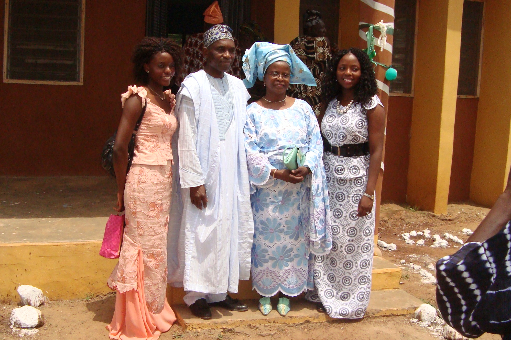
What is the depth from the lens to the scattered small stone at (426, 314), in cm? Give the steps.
Opposite edges: (414, 313), (437, 313)
Actual span parallel to the image plane ≈ 16.8 cm
Apparent span = 437 - 414 = 23 px
Focal length ≈ 550 px
Distance from the camera = focal length · actual span / apparent span = 550 · 16.8 / 23 = 401.7 cm
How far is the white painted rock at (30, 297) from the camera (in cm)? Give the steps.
Opposite edges: (20, 297), (46, 297)
Actual span parallel to the image plane ≈ 18.7 cm
Apparent span = 46 - 20 = 26 px
Distance from the camera = focal length · actual span / apparent span = 550 · 18.7 / 26 = 395.6 cm
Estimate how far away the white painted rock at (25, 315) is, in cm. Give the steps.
Opposite edges: (10, 318), (43, 318)
Actual span parallel to the image plane ≈ 22.1 cm
Apparent span = 43 - 10 = 33 px
Distance from the camera = focal length · actual span / apparent span = 550 · 22.1 / 33 = 368.3 cm
